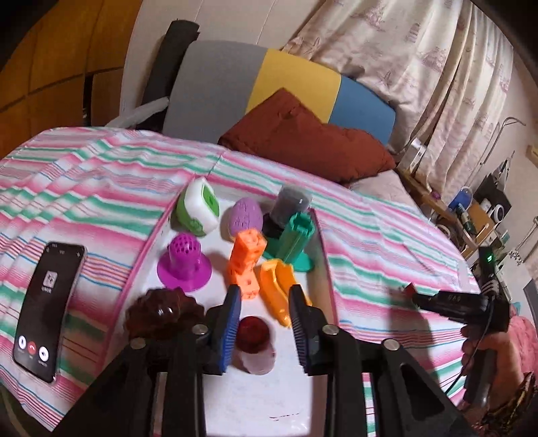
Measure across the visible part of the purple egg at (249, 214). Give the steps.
Physical size: about 4.5 cm
Edge pixels: (227, 219), (262, 212)
Size in pixels = sqrt((262 - 227)^2 + (219 - 212)^2) = 36 px
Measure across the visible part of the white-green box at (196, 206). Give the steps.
Physical size: about 5.5 cm
Edge pixels: (183, 189), (214, 229)
Size in pixels = sqrt((214 - 183)^2 + (229 - 189)^2) = 51 px
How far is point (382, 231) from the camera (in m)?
0.398
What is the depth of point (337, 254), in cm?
28.7
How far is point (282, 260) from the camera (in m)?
0.231
